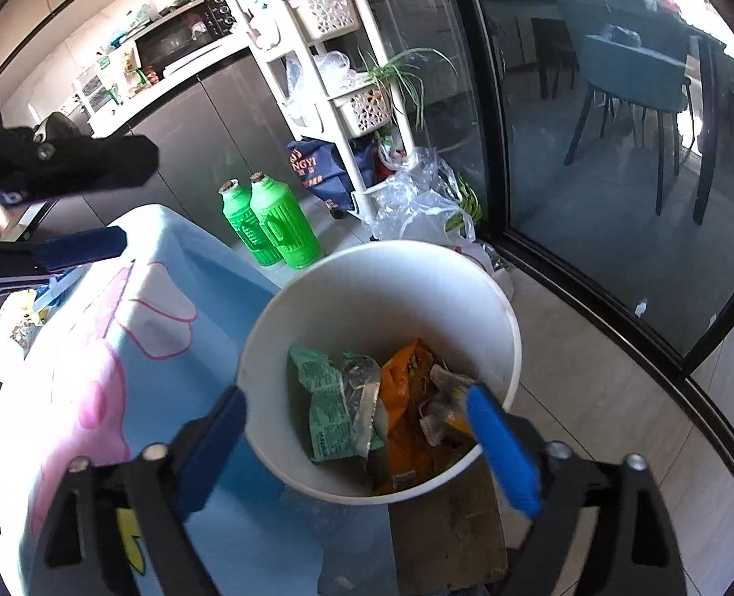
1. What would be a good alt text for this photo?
A gripper reaches toward a white container holding crumpled wrappers, beside a table draped in a blue patterned cloth.
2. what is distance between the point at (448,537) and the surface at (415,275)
31.4 cm
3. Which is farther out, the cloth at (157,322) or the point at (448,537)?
the point at (448,537)
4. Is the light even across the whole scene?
No, some areas are very bright and others dark
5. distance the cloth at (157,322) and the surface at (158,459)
12.3 cm
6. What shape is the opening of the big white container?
Round
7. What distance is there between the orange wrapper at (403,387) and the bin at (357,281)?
10.5 cm
